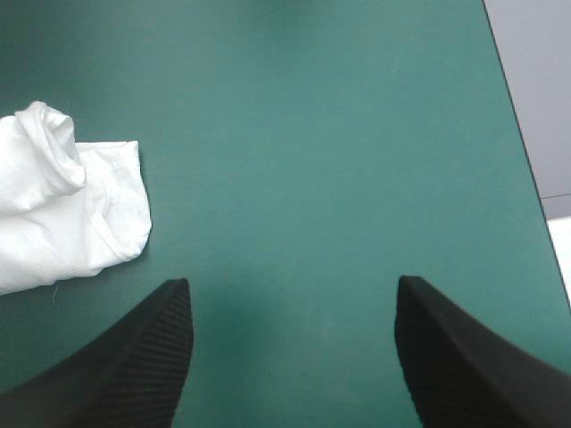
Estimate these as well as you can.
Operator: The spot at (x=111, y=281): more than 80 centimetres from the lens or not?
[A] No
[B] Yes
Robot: [A] No
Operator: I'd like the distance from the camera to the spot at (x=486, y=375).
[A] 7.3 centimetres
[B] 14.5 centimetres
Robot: [A] 7.3 centimetres
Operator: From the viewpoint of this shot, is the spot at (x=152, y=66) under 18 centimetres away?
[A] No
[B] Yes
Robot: [A] No
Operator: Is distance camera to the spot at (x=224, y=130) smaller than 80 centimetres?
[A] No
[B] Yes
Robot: [B] Yes
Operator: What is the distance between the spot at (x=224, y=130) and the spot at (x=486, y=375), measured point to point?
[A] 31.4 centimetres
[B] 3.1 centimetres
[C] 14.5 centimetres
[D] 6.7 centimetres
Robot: [A] 31.4 centimetres
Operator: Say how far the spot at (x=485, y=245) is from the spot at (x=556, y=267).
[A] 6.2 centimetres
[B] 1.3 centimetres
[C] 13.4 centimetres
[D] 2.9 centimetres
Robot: [A] 6.2 centimetres
